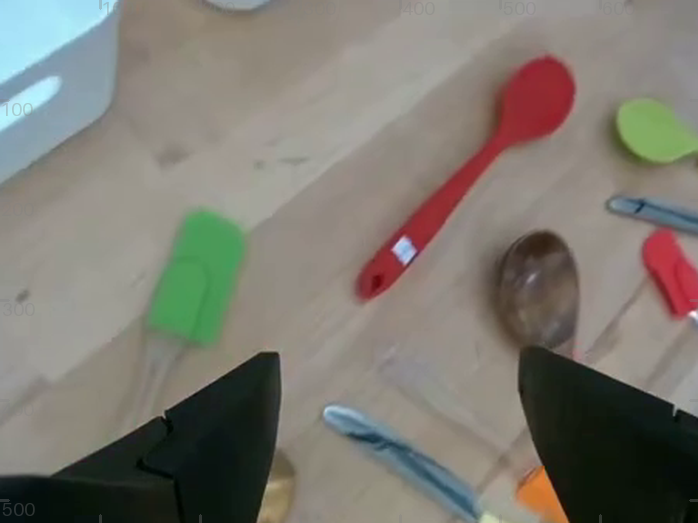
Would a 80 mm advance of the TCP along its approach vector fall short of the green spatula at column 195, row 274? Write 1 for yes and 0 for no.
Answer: 1
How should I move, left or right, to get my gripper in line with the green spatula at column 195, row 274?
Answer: left
